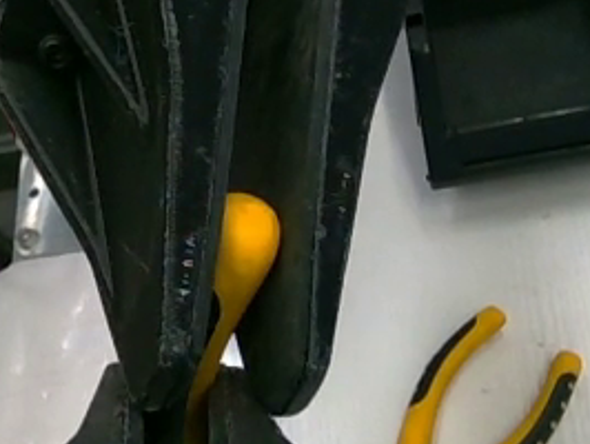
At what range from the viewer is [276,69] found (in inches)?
5.37

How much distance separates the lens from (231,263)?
0.121 meters

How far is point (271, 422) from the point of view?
0.110m

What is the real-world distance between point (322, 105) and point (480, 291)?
30.5cm

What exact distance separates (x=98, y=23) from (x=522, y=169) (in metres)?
0.329

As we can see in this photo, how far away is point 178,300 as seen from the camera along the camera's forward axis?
113 mm

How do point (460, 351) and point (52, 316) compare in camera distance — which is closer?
point (460, 351)

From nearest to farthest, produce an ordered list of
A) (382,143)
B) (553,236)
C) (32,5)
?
(32,5)
(553,236)
(382,143)

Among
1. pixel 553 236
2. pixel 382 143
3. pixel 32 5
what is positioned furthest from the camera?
pixel 382 143

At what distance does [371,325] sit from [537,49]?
170 mm

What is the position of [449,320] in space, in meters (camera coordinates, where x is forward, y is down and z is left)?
(0.412, 0.046, -0.070)

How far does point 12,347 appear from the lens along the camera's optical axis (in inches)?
17.45

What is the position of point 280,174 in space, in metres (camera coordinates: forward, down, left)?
(0.130, -0.007, 0.002)

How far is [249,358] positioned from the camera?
5.04 inches

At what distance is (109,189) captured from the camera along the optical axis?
0.137 meters

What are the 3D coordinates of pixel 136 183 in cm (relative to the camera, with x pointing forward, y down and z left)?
(12.6, -0.6, 2.3)

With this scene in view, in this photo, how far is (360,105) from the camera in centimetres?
12.8

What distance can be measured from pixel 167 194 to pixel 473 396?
0.305m

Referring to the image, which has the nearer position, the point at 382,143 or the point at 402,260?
the point at 402,260

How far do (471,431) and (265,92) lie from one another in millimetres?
284

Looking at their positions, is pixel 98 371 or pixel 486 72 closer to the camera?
pixel 98 371

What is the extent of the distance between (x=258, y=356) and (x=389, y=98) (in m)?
0.360

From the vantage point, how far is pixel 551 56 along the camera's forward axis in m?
0.463
